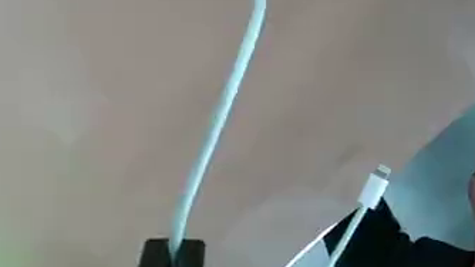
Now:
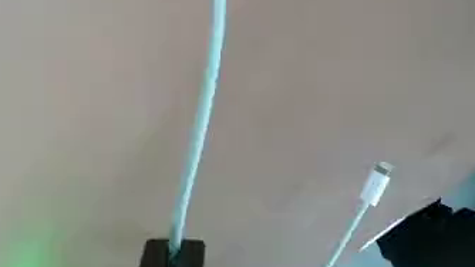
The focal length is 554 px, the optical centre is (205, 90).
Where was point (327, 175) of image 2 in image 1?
[249, 186]
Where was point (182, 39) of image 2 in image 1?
[98, 53]
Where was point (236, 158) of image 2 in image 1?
[159, 170]
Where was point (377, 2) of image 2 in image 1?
[277, 14]
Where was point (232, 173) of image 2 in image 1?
[157, 186]
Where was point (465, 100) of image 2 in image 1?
[372, 108]
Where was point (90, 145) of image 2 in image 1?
[18, 159]
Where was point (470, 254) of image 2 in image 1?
out of view
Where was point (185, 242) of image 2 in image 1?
on the gripper
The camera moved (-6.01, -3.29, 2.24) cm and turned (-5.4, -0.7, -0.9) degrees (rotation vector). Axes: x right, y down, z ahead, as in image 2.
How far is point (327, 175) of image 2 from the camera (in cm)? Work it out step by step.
Same point in image 1: (249, 186)
Lens distortion: small
Corrected for the turn = (249, 186) rotated by (5.4, 0.7, 0.9) degrees = (254, 134)
Disparity in x = 254 - 327 = -73 px
Pixels from centre = 254 - 205 = 49 px
Depth = (focal length * move right - pixels from centre * move ahead) / disparity = (554 * (-6.01) - 49 * 2.24) / (-73) = (-3329.54 - 109.76) / (-73) = -3439.3 / (-73) = 47.1 cm
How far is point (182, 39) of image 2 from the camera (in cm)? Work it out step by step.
Same point in image 1: (98, 53)
Lens distortion: small
Corrected for the turn = (98, 53) rotated by (5.4, 0.7, 0.9) degrees = (105, -1)
Disparity in x = 105 - 182 = -77 px
Pixels from centre = 105 - 205 = -100 px
Depth = (focal length * move right - pixels from centre * move ahead) / disparity = (554 * (-6.01) - (-100) * 2.24) / (-77) = (-3329.54 - (-224)) / (-77) = -3105.54 / (-77) = 40.3 cm
